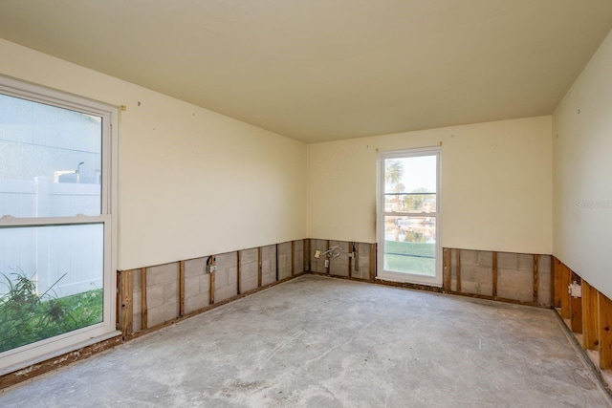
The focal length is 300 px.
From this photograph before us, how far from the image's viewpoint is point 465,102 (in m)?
3.51

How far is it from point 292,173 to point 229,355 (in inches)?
134

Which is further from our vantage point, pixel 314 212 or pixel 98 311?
pixel 314 212

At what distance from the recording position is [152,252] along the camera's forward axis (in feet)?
10.5

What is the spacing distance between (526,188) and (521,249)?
2.77 ft

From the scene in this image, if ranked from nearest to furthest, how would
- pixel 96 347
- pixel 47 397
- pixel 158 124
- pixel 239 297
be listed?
pixel 47 397, pixel 96 347, pixel 158 124, pixel 239 297

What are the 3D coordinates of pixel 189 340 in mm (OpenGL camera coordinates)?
(-1145, -1347, -2953)

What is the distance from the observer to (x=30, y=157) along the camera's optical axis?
244 centimetres

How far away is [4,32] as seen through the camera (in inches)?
84.0

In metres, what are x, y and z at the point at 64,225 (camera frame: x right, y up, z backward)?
(-2.12, -0.19, -2.63)

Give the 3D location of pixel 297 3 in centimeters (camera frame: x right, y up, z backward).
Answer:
(-5, 120, -179)

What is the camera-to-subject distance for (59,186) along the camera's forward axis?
2598 mm

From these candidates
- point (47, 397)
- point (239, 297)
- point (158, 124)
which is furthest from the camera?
point (239, 297)

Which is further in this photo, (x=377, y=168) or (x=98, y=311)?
(x=377, y=168)

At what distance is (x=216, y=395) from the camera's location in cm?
211

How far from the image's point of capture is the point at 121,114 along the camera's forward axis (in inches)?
116

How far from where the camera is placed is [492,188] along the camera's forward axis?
170 inches

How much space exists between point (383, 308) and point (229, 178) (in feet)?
8.88

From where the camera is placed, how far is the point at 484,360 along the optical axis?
2586mm

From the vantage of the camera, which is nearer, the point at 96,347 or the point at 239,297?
the point at 96,347

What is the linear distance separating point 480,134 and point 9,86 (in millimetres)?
5236

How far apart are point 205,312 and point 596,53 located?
453cm

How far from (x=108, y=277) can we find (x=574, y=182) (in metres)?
4.64
